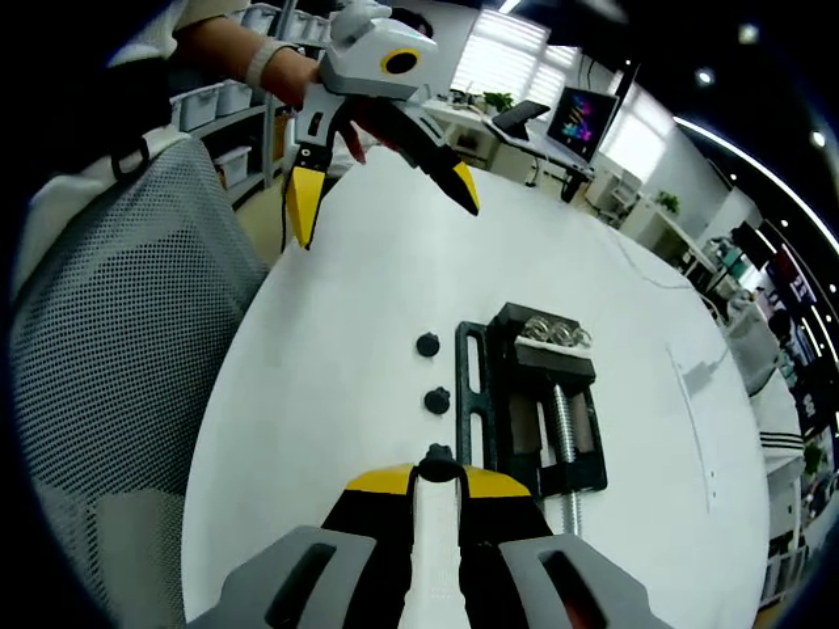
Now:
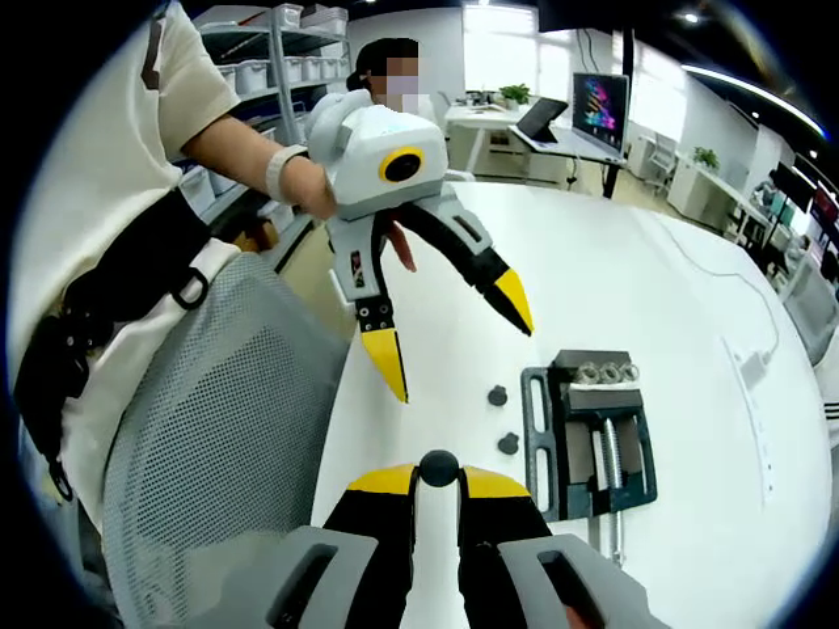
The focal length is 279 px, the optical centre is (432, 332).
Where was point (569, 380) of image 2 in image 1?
[514, 336]
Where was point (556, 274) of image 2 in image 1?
[504, 247]
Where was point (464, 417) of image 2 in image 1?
[387, 362]
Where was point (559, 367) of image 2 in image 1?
[501, 324]
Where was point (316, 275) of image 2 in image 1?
[254, 235]
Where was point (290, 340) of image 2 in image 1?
[209, 247]
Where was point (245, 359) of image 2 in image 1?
[157, 255]
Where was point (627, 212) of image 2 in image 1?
[583, 217]
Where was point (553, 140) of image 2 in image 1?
[525, 138]
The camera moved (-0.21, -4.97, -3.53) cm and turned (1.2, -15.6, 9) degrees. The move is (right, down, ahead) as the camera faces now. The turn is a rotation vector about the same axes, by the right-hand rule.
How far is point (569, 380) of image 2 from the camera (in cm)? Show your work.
In image 1: (514, 336)
Lens distortion: too large to triangulate
Depth ≈ 22.6 cm
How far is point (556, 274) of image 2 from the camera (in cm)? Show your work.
In image 1: (504, 247)
Lens distortion: too large to triangulate
Depth ≈ 36.2 cm
